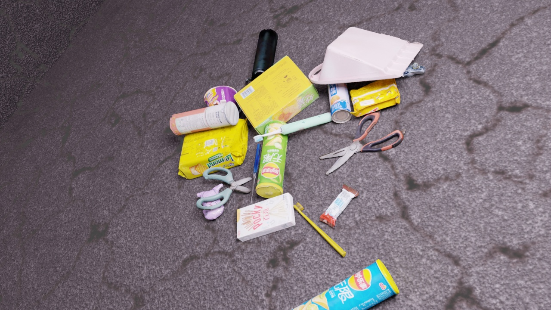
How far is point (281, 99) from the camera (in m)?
1.146
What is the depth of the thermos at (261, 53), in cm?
133.8
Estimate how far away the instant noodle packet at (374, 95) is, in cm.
102.5
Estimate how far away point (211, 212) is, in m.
1.095
